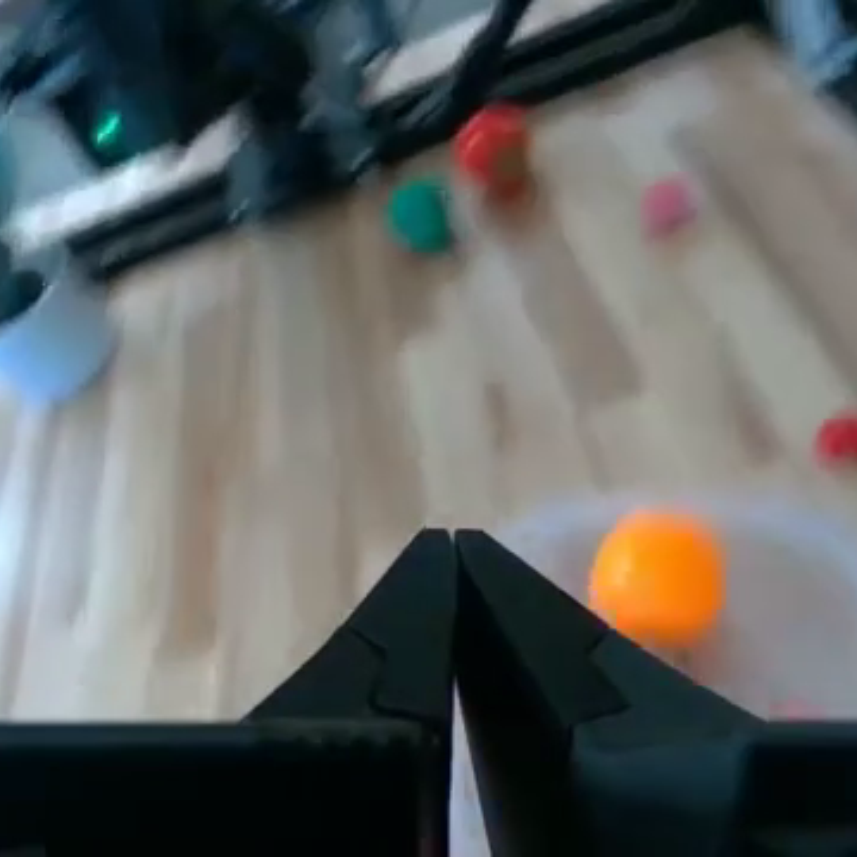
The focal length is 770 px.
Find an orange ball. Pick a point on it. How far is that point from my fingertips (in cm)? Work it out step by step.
Where the fingertips would meet: at (465, 569), depth ≈ 11.0 cm
Orange ball: at (655, 579), depth ≈ 31.2 cm
Ahead = object depth - fingertip depth = 31.2 - 11.0 = 20.2 cm
Right of the fingertips ≈ 9.6 cm
Down from the fingertips ≈ 4.0 cm
Straight-line distance = √(ahead² + right² + down²) = √(20.2² + 9.6² + 4.0²) = 22.7 cm
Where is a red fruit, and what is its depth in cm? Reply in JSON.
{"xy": [851, 432], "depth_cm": 36.1}
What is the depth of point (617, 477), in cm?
39.6
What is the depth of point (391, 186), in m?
0.61
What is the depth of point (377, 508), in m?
0.44
